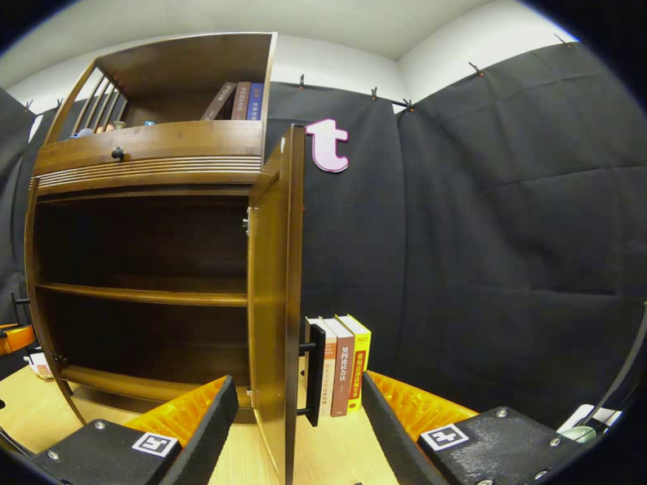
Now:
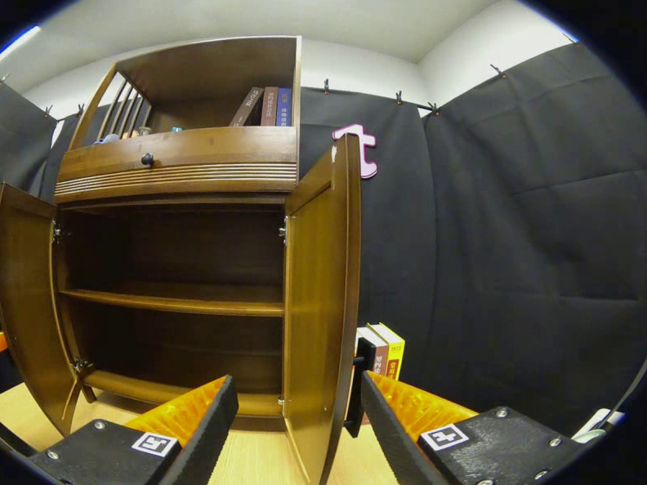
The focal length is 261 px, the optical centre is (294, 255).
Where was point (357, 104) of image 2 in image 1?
[331, 99]
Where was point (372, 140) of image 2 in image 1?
[344, 135]
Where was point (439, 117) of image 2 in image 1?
[413, 113]
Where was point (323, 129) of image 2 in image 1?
[295, 124]
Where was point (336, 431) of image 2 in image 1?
[292, 419]
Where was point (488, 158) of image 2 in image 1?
[461, 154]
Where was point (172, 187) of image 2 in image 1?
[141, 180]
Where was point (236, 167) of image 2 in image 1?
[203, 160]
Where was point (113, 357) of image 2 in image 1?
[89, 351]
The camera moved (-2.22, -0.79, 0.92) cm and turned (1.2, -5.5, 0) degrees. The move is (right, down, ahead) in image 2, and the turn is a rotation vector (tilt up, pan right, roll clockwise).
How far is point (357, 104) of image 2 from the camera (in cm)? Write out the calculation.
Same point in image 1: (331, 99)
Lens distortion: too large to triangulate
Depth by eye ≈ 112.7 cm
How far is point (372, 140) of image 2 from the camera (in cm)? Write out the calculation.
Same point in image 1: (344, 135)
Lens distortion: too large to triangulate
Depth by eye ≈ 108.5 cm
